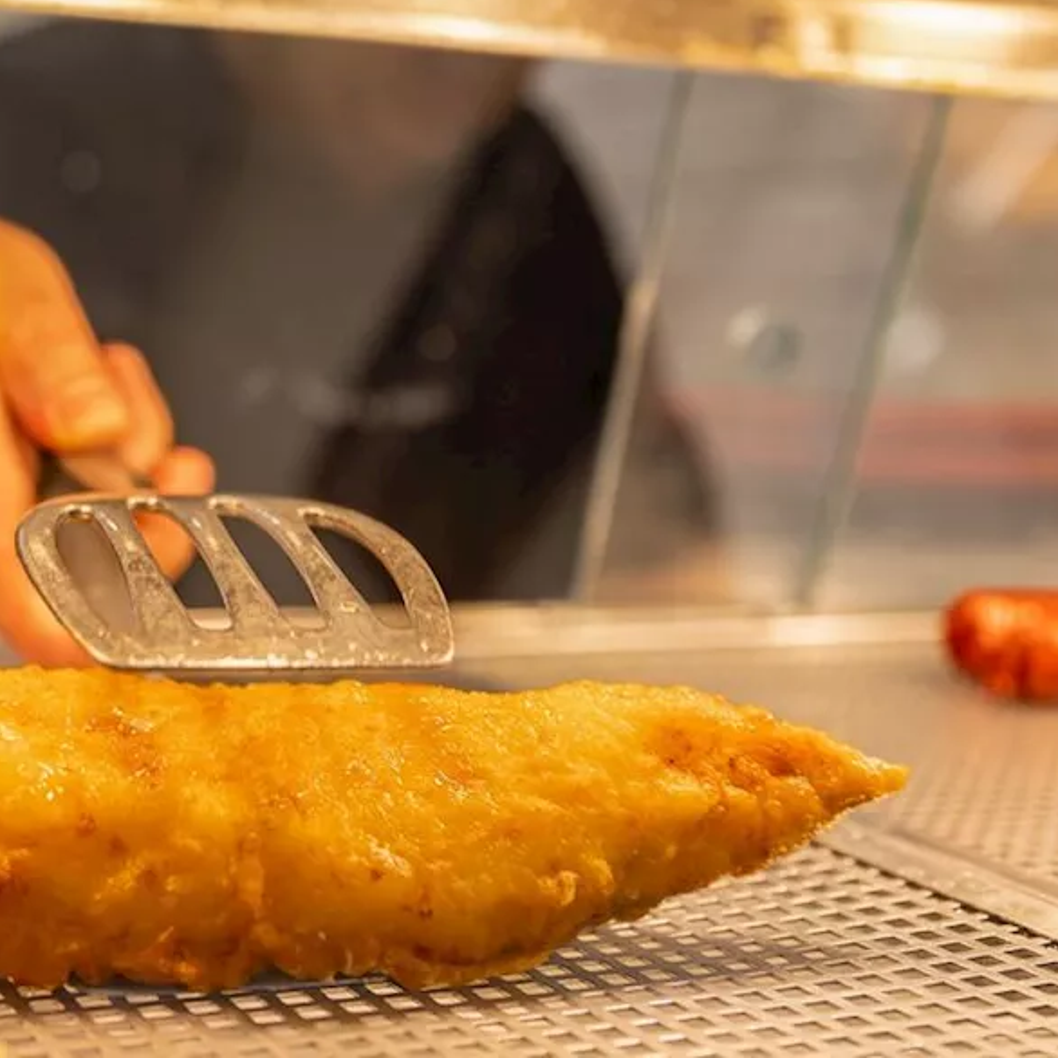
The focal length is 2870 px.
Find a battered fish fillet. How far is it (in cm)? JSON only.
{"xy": [83, 779], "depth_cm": 52.8}
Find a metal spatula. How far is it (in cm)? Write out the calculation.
Position in the image: (239, 585)
Opposite edges: (20, 556), (450, 618)
Apparent size = sqrt((450 - 20)^2 + (618 - 556)^2) = 434 px
True size ≈ 8.7 cm
Distance from the camera = focal length * true size / apparent size = 2870 * 8.7 / 434 = 57.5 cm
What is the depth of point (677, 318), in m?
0.999
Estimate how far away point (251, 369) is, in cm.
94.6
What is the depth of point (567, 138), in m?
0.958
